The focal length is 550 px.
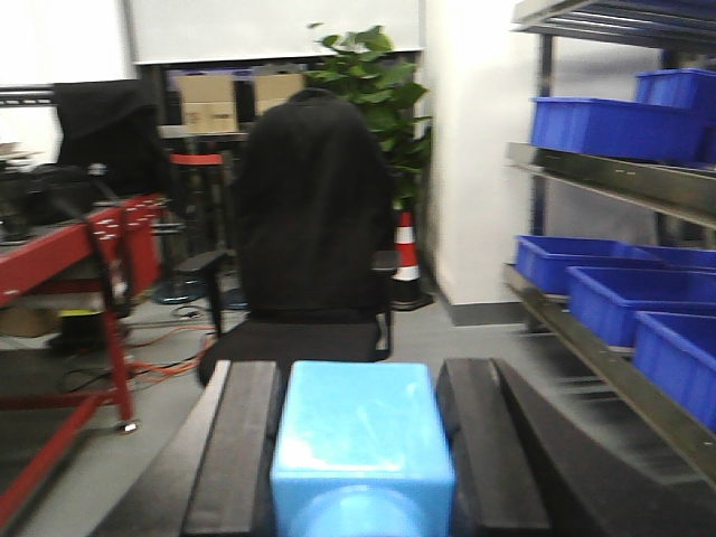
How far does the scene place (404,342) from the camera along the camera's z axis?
8.137 ft

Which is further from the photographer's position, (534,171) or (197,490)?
(534,171)

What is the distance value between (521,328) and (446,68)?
1.228 meters

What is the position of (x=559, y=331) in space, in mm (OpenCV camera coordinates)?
(683, 274, 1877)

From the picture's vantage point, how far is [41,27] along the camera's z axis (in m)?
2.864

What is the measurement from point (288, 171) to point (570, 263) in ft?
3.475

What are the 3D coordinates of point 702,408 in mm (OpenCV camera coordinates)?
(741, 341, 1201)

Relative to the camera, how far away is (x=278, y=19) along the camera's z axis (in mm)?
2977

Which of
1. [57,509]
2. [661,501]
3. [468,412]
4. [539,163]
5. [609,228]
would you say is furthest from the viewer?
[609,228]

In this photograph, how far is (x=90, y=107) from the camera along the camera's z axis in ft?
6.373

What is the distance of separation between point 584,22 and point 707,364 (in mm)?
1352

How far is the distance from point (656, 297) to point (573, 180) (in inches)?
20.88

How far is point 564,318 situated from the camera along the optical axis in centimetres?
187.1

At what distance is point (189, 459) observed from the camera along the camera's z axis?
82mm

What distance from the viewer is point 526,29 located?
217.5 cm

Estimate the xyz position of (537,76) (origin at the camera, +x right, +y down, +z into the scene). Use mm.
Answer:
(730, -705, 2258)

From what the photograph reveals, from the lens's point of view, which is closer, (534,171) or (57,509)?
(57,509)

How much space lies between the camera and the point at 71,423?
1.785 metres

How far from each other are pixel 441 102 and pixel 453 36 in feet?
1.108

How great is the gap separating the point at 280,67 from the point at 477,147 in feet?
4.209

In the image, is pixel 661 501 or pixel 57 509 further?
pixel 57 509

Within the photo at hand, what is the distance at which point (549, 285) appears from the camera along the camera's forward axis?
6.675 ft

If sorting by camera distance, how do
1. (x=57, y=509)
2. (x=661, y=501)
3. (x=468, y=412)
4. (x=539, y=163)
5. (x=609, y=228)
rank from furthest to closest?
(x=609, y=228) > (x=539, y=163) > (x=57, y=509) > (x=468, y=412) > (x=661, y=501)
